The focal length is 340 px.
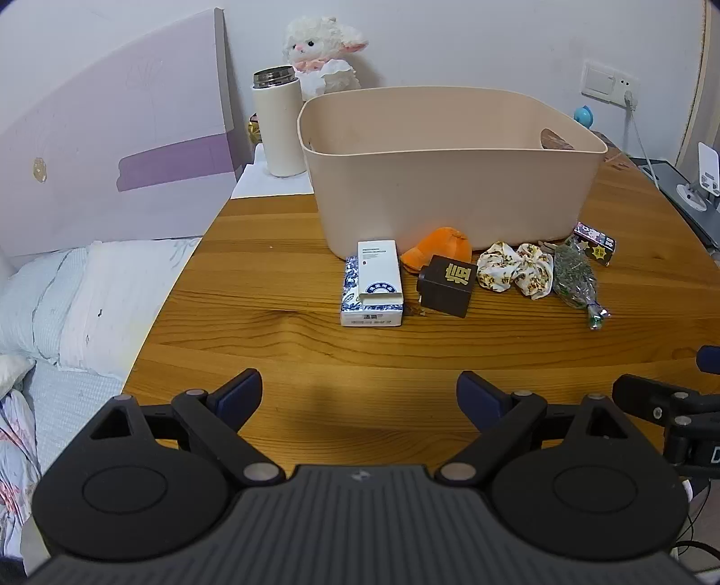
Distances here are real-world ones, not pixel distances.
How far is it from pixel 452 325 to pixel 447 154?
0.133 meters

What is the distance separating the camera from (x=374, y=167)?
226 mm

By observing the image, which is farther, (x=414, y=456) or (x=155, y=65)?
(x=155, y=65)

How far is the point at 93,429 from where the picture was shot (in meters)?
0.063

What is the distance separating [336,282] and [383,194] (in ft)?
0.315

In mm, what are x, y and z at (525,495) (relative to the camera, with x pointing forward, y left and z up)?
(49, -31, -38)

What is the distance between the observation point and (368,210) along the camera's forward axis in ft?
0.842

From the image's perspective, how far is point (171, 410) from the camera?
0.279 ft

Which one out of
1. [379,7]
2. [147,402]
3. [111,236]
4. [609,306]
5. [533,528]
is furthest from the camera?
[111,236]

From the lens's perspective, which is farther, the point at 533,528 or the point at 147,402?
the point at 147,402

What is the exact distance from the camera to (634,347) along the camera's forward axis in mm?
226

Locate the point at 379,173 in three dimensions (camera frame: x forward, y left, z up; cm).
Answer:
(23.0, -1.4, 8.6)

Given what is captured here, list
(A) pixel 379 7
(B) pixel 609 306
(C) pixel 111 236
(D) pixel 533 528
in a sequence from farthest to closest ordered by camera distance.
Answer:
(C) pixel 111 236 → (A) pixel 379 7 → (B) pixel 609 306 → (D) pixel 533 528

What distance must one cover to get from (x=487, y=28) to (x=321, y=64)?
35.1 centimetres

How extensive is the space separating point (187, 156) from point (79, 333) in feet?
1.851

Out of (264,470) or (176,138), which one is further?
(176,138)

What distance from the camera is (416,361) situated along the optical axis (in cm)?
24.4

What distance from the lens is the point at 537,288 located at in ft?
0.851

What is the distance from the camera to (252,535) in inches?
1.63

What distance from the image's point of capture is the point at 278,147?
0.414 m

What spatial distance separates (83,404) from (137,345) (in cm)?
26.6

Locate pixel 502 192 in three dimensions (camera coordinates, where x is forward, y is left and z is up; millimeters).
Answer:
(252, -117, 83)

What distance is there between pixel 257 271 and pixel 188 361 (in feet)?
0.372
